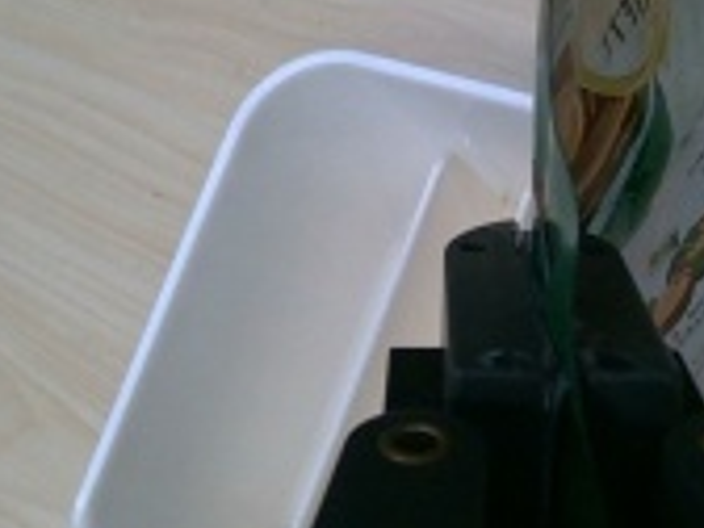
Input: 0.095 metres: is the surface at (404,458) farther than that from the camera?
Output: No
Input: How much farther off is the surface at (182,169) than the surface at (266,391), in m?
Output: 0.089 metres
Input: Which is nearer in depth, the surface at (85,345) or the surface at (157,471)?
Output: The surface at (157,471)
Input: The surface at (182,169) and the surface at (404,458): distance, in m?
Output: 0.272 metres
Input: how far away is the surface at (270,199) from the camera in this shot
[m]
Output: 0.220 metres
